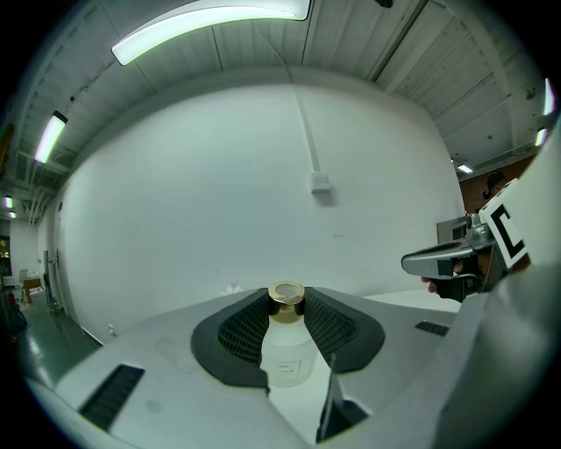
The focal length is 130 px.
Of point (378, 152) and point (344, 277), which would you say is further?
point (378, 152)

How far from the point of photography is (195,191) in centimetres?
55.8

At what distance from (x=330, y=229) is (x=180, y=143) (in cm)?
94.2

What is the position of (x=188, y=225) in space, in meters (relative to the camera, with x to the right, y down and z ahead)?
(-0.440, 0.007, 0.540)

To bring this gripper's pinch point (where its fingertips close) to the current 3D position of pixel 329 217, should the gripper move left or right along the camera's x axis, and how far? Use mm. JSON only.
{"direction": "right", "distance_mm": 209}

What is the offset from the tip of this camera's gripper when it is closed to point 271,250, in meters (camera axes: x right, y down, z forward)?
(-0.056, 0.059, 0.450)

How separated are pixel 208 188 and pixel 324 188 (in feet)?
1.771

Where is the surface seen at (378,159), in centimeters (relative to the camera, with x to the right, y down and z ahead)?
(58.2, -39.7, 65.4)

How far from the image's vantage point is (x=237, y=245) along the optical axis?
0.551 meters

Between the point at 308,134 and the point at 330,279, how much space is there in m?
0.747

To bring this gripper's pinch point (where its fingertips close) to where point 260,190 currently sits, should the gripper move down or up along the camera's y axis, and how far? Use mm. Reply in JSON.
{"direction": "up", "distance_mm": 205}

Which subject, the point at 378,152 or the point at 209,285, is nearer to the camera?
the point at 209,285

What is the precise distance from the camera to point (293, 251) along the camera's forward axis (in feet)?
1.859

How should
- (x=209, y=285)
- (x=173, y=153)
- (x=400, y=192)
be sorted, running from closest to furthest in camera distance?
(x=209, y=285)
(x=173, y=153)
(x=400, y=192)

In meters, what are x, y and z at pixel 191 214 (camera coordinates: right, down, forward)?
(-0.425, -0.046, 0.547)

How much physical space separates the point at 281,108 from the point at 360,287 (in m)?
1.086

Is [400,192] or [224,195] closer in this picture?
[224,195]

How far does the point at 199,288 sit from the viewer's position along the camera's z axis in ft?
1.691

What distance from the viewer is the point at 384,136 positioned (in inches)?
26.86

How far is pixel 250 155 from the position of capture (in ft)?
1.953

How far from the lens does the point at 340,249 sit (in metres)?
0.583

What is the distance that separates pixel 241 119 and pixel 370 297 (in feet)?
3.746

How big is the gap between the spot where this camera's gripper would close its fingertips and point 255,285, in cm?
49.4

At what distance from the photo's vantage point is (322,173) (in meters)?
0.569

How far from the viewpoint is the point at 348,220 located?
600mm

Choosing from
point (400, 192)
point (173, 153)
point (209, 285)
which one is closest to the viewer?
point (209, 285)

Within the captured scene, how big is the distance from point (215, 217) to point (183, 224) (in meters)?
0.168
